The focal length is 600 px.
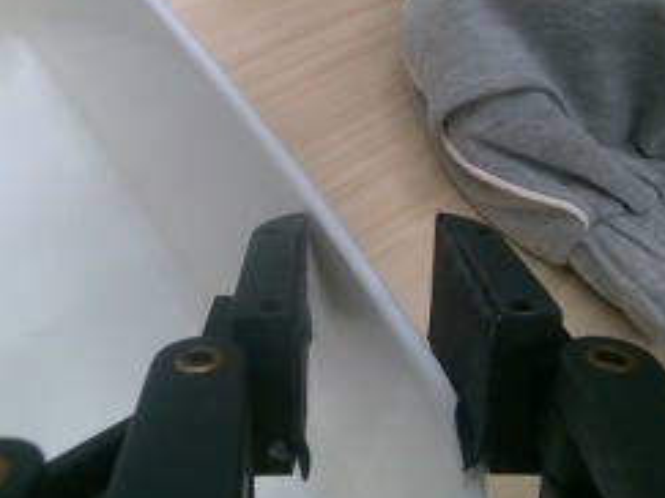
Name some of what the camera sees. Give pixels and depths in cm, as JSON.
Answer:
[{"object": "bin", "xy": [6, 244], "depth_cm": 20.3}]

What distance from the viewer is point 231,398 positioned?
0.064 meters

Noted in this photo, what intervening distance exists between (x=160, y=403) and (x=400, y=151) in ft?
0.618

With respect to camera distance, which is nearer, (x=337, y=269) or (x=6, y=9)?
(x=337, y=269)

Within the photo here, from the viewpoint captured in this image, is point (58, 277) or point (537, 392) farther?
point (58, 277)

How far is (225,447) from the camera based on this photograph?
0.058m

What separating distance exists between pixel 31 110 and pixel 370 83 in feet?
0.458

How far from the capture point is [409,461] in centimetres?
10.3

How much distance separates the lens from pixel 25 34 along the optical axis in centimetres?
23.6

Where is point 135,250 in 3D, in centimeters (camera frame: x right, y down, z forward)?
(-7.0, 0.0, 20.8)

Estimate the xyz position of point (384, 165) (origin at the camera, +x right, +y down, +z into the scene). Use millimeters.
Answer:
(20, -33, 233)

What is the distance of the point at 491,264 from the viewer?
0.087m

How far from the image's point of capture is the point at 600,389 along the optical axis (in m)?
0.066

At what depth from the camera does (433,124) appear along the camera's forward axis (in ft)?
0.684

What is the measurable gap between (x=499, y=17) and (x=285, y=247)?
0.154 meters

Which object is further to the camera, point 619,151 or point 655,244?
point 619,151

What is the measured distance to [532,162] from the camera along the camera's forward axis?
7.89 inches

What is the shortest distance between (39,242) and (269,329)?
0.161 meters
